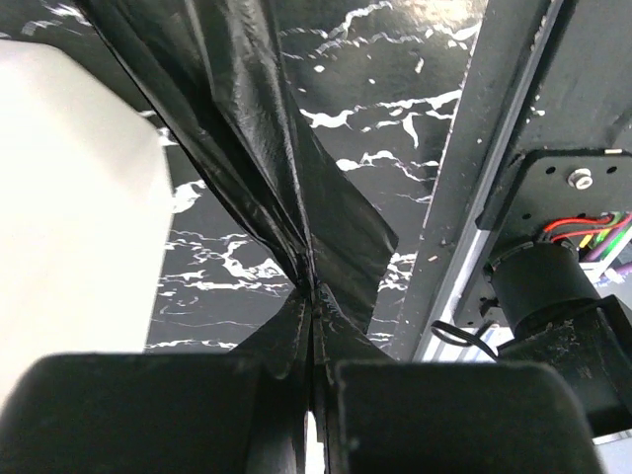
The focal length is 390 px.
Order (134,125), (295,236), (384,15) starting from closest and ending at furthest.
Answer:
(295,236) → (384,15) → (134,125)

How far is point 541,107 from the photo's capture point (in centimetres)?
22.4

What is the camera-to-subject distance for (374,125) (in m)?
0.233

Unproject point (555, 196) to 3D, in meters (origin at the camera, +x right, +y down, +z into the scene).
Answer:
(0.163, -0.030, 0.261)

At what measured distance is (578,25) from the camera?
19.3 centimetres

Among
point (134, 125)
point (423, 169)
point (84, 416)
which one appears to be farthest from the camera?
point (423, 169)

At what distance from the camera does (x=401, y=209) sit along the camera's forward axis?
11.14 inches

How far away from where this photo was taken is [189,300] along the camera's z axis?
0.358 meters

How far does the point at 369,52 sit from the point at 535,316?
19.9 cm

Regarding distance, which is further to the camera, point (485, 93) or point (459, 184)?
point (459, 184)

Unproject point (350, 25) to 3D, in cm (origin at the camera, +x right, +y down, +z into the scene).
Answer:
(1.6, -10.9, 19.3)

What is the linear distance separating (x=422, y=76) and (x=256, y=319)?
0.267 meters

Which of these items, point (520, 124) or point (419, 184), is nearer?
point (520, 124)

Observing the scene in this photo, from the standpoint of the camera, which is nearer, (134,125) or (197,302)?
(134,125)

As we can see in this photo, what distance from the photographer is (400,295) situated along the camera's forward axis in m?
0.359

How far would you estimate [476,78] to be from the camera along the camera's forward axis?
0.706ft

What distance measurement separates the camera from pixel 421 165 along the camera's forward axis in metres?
0.255

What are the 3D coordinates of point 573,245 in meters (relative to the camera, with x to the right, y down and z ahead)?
(0.194, 0.004, 0.290)

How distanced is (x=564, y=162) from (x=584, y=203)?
1.78 inches

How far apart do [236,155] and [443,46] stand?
0.141 metres

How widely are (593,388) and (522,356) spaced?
0.128 feet

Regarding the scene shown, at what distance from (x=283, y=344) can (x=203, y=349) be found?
14.65 inches

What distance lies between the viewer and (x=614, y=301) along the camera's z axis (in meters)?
0.226
